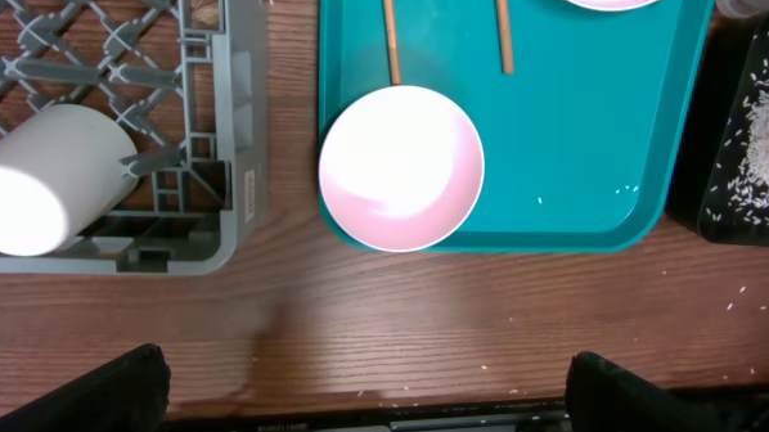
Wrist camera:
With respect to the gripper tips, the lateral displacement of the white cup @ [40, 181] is 17.2cm to the left.
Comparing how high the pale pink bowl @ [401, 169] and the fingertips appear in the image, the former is higher.
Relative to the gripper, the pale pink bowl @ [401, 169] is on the right.
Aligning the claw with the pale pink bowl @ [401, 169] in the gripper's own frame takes 2.6cm to the right and 3.7cm down.
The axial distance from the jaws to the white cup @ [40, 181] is 13.3cm.
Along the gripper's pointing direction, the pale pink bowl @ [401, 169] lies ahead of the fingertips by 24.7cm.
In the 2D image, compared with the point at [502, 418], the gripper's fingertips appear higher.
